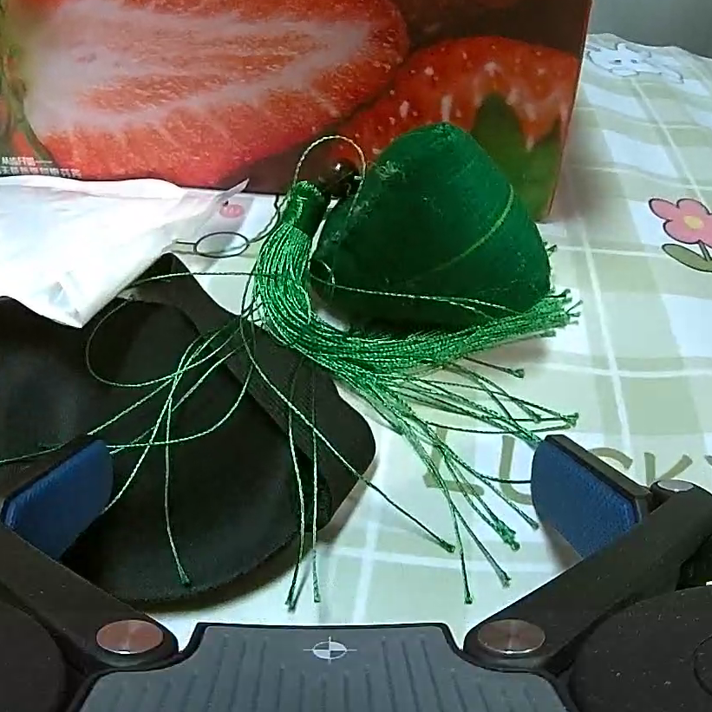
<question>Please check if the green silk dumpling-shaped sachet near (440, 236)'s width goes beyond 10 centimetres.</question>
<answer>no</answer>
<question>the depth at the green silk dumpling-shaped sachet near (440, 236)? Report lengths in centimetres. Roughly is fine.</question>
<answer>Approximately 16 centimetres.</answer>
